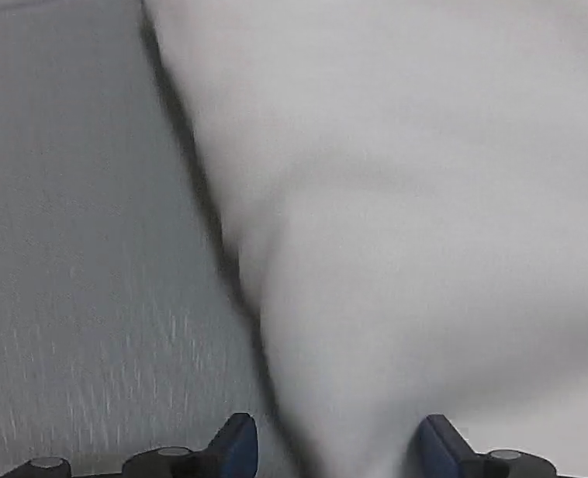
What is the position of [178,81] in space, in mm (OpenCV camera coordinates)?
(-40, -54, 190)

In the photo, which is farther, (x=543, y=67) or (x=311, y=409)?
(x=543, y=67)

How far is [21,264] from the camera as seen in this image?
184 mm

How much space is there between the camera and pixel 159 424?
175 mm

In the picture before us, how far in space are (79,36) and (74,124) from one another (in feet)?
0.152

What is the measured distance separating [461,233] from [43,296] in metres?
0.135

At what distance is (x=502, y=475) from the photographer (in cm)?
9.4

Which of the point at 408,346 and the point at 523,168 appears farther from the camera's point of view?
the point at 523,168

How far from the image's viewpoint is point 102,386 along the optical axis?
0.175 m

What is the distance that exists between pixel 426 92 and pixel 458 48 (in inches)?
1.07

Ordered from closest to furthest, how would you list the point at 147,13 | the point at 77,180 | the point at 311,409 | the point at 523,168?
1. the point at 311,409
2. the point at 523,168
3. the point at 77,180
4. the point at 147,13

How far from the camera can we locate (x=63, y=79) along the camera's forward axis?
216mm

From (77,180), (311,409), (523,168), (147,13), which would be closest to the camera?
(311,409)

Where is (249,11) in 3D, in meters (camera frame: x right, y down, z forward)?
(-0.016, -0.076, 0.182)

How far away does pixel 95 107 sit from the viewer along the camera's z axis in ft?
0.704

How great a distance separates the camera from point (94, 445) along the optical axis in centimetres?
16.7

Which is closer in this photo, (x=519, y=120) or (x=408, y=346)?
(x=408, y=346)

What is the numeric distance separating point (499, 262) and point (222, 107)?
0.309ft

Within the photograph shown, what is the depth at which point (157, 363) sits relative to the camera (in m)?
0.182

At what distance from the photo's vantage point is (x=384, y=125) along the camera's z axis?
16.8 centimetres

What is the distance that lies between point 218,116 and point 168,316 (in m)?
0.068

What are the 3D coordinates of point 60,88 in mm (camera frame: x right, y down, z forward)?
(-94, -62, 214)

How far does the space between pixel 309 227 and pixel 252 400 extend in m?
0.066
